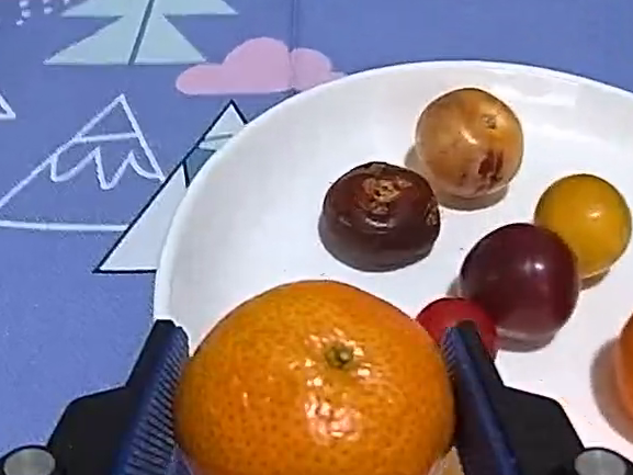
Operator: Is it false or true that the plum lies on the side of the dark brown fruit @ 381,215 opposite the left?
Robot: true
Operator: If the image were flipped left-to-right, on which side of the dark brown fruit @ 381,215 would the plum be, right or left?
Robot: left
Operator: Along the image's horizontal, which way should someone push the yellow fruit @ 584,224 to move it toward the speckled fruit @ 468,144, right or left?
Robot: left
Operator: If the yellow fruit @ 584,224 and the speckled fruit @ 468,144 were packed in a box in reverse order from how the photo shows them, which side would the speckled fruit @ 468,144 be on, left or right?
Robot: right
Operator: In image coordinates where y increases downward, which object has the bigger y value: the speckled fruit @ 468,144 or the yellow fruit @ 584,224?
Robot: the yellow fruit
